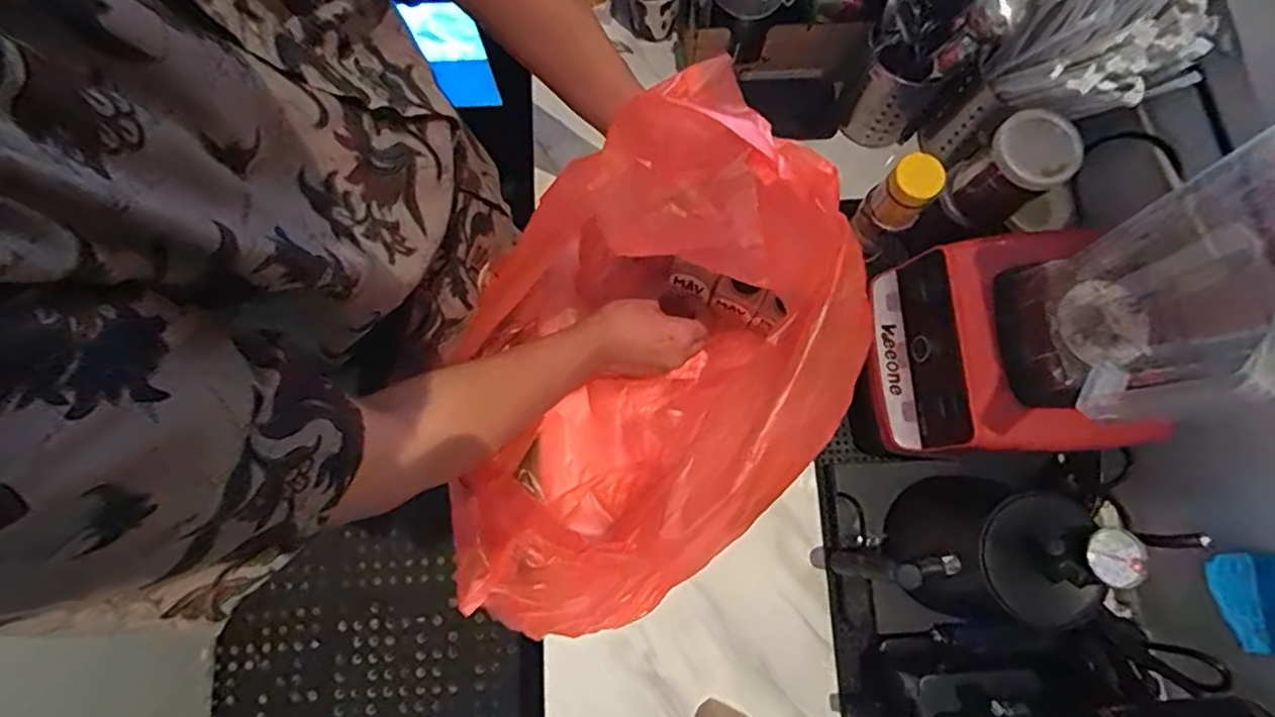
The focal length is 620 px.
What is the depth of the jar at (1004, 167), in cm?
56.8
